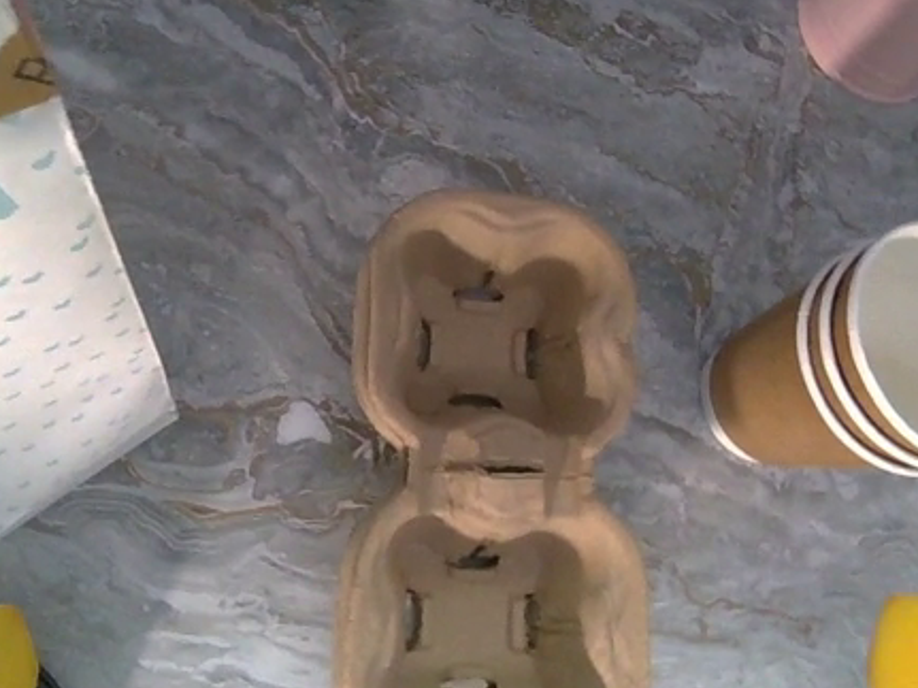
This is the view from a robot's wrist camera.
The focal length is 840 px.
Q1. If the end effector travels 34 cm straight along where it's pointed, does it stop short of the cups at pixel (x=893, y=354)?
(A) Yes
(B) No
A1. (B) No

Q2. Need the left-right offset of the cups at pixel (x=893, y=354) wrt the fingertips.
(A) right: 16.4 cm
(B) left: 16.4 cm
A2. (A) right: 16.4 cm

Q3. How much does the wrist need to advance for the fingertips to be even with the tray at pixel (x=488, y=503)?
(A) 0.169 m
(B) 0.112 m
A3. (A) 0.169 m

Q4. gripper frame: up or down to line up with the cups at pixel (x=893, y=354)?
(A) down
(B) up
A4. (A) down

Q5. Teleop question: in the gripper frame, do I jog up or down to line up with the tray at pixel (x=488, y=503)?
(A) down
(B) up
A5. (A) down

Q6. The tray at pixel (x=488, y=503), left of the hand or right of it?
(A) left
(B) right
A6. (B) right

